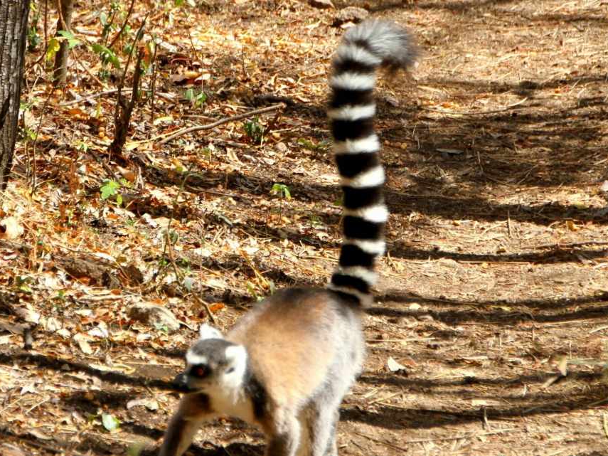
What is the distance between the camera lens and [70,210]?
11207mm

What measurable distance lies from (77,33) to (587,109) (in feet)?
17.0

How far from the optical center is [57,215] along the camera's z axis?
11.0 meters

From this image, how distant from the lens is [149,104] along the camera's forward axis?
15192 millimetres

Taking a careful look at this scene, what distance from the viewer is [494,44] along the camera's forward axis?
65.1 feet

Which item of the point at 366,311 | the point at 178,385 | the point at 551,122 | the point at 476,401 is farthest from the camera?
the point at 551,122

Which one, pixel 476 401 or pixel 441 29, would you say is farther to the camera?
pixel 441 29

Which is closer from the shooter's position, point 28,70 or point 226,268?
point 226,268

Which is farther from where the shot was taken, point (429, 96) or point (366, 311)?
point (429, 96)

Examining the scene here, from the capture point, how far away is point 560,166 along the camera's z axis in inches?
592

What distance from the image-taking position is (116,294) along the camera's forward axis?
9.97 meters

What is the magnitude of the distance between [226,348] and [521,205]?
24.0ft

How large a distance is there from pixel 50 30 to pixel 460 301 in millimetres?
5951

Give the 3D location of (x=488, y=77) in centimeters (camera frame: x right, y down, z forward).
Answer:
(205, -167, 1829)

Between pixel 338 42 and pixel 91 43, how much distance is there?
4.92 metres

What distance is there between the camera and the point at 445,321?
35.8 feet

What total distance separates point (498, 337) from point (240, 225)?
2.74 m

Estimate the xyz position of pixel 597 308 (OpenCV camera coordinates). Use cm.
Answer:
(196, 54, 1099)

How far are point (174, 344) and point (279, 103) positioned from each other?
6.95 meters

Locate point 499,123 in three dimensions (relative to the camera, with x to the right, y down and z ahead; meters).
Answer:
(1.96, -1.05, 16.50)

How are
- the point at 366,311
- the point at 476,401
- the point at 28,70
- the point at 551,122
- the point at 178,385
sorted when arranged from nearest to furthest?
1. the point at 178,385
2. the point at 476,401
3. the point at 366,311
4. the point at 28,70
5. the point at 551,122

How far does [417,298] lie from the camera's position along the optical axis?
11.4 metres

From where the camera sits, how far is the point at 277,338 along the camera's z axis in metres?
7.81
